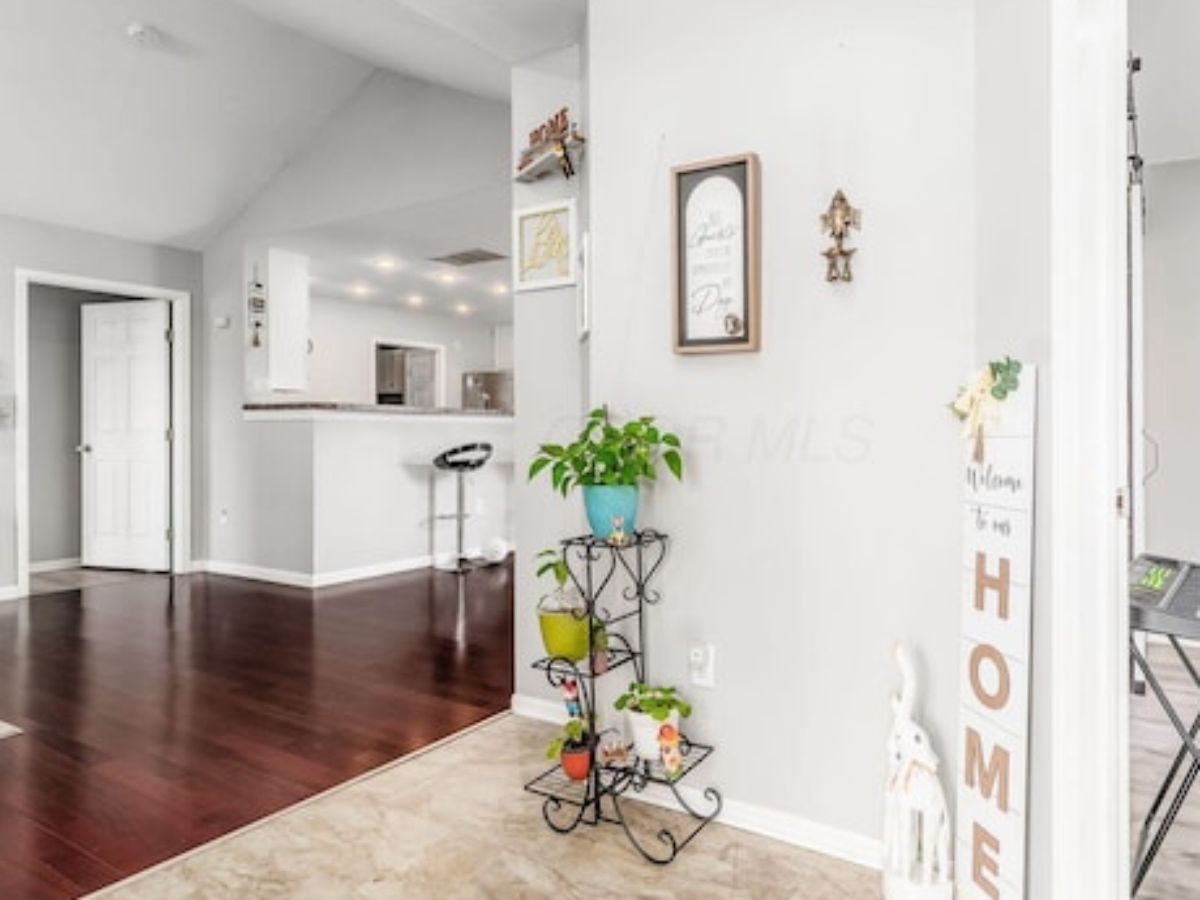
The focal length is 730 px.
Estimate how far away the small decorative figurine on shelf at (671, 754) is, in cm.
202.5
